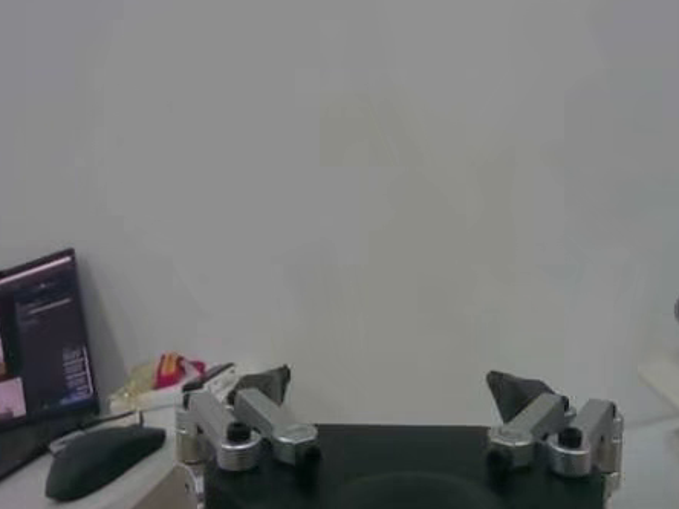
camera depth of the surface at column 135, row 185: 76 centimeters
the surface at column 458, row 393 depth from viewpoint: 66 centimeters
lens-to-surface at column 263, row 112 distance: 70 centimeters
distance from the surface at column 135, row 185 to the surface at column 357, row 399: 45 centimeters
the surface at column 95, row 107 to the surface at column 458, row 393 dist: 66 centimeters
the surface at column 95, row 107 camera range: 77 centimeters
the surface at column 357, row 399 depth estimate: 69 centimeters
